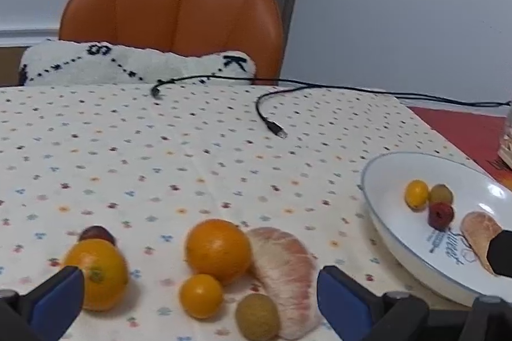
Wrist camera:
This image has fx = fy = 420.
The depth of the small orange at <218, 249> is 24.3 centimeters.
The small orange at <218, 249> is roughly 4.1 centimeters across.
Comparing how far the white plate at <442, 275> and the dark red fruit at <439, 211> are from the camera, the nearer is the white plate.
